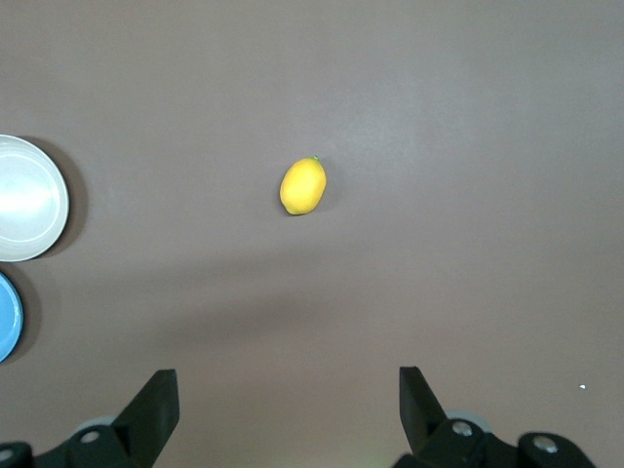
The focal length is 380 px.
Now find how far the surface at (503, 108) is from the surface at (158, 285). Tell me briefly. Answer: It's about 61.4 centimetres.
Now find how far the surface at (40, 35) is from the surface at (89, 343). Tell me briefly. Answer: It's about 49.3 centimetres.
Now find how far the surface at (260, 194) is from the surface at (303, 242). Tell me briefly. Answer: It's about 10.2 centimetres.
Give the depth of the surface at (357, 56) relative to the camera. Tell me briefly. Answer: I'd estimate 56.3 centimetres.
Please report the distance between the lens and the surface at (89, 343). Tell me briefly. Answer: It's 63.8 centimetres away.
